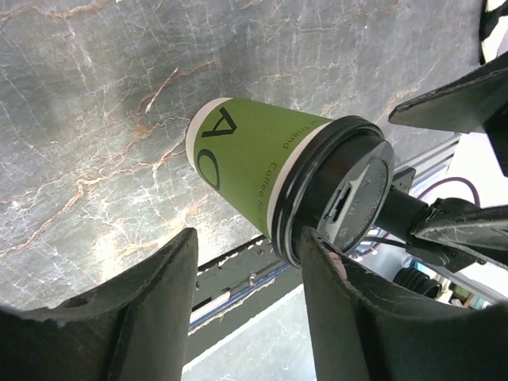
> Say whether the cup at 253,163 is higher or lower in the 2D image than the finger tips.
In the 2D image, the cup at 253,163 appears higher than the finger tips.
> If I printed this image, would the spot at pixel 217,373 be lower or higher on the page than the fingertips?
The spot at pixel 217,373 is lower in the image.
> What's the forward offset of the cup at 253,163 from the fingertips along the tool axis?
Looks like 1.8 in.
